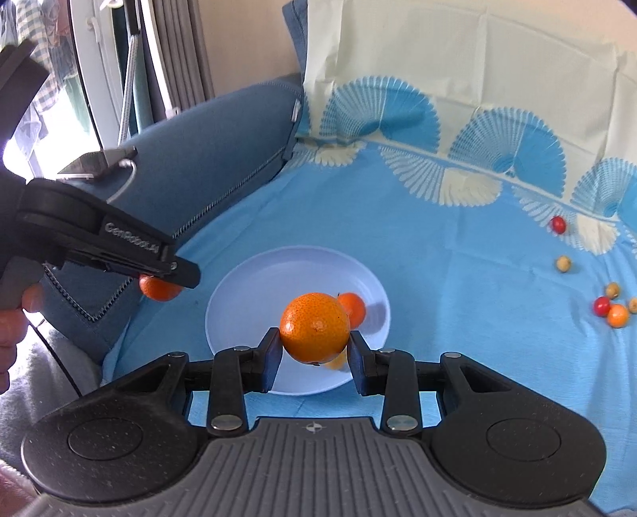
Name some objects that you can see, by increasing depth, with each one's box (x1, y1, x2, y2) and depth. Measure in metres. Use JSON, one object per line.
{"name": "small brown fruit", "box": [555, 256, 572, 273], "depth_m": 0.332}
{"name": "light purple plate", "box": [206, 246, 390, 396], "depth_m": 0.339}
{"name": "red fruit", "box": [551, 216, 567, 235], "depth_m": 0.393}
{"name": "gray curtain", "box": [150, 0, 214, 111], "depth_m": 0.661}

